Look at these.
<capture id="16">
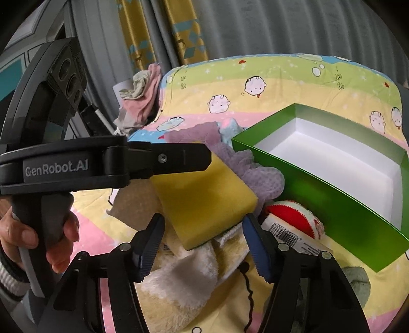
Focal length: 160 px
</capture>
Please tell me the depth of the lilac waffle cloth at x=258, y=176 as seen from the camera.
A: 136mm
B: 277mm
A

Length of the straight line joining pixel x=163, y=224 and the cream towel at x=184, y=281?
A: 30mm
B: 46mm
B

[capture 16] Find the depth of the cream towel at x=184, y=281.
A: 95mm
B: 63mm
A

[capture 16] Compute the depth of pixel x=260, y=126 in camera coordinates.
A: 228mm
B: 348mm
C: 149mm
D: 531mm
A

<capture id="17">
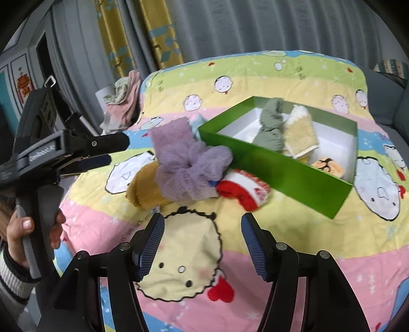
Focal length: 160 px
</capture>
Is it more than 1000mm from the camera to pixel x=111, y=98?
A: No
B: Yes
A

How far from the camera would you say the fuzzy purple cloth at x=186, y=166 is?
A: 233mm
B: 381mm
A

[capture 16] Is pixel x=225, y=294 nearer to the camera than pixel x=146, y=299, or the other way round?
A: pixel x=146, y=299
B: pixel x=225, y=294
A

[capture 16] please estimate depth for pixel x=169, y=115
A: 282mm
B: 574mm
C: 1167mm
B

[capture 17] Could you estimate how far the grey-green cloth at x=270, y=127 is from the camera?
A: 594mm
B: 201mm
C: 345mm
B

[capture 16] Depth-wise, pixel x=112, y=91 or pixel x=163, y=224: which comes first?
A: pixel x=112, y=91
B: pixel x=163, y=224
B

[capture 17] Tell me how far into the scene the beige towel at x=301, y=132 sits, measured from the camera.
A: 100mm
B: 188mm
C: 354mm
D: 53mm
B

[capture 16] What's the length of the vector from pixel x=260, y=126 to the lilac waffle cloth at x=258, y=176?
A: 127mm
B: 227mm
A

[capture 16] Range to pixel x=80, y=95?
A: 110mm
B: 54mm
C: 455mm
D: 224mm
A

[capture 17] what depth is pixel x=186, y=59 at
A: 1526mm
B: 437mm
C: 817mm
C

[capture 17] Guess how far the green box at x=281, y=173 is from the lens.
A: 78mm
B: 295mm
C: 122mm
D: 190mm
D

